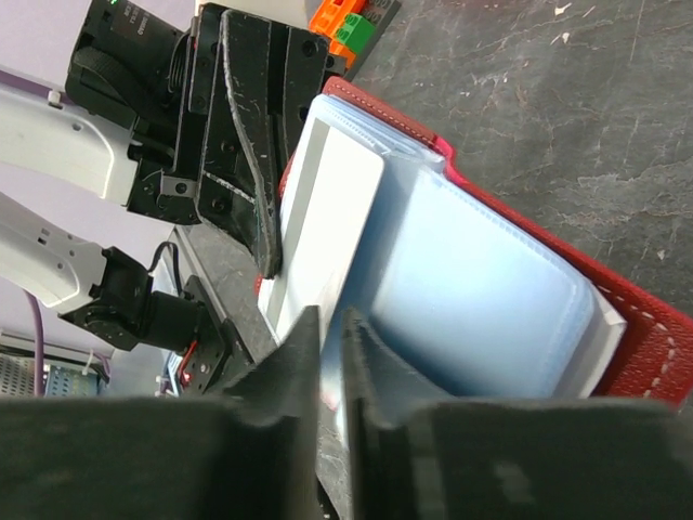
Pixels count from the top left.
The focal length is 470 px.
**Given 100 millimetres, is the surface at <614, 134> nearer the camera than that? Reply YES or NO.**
NO.

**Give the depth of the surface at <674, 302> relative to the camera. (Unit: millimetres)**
Around 197 millimetres.

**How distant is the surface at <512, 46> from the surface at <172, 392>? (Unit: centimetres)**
Around 51.5 centimetres.

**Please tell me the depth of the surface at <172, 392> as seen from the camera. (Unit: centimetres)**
Around 56.9 centimetres.

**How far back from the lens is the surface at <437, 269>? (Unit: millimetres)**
Around 120 millimetres.

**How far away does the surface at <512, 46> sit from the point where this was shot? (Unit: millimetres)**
Around 324 millimetres.

